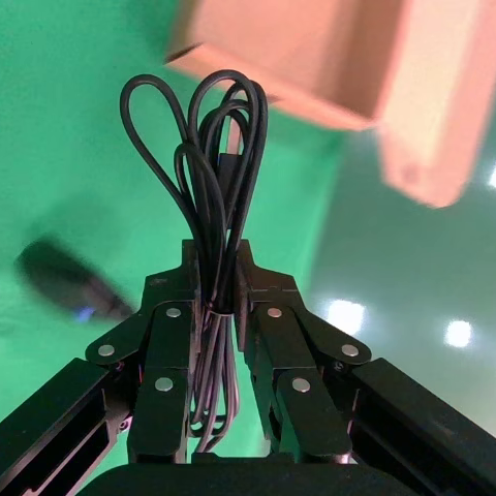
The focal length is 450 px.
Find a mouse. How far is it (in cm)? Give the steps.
Position in the image: (63, 282)
Edge pixels: (57, 306), (89, 266)
Apparent span = sqrt((89 - 57)^2 + (306 - 266)^2) = 51 px
Physical span ≈ 3.9 cm
Distance from the camera = focal length * physical span / apparent span = 450 * 3.9 / 51 = 34.4 cm
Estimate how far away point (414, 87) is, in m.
0.457
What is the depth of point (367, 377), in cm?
9.4
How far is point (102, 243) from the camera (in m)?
0.347
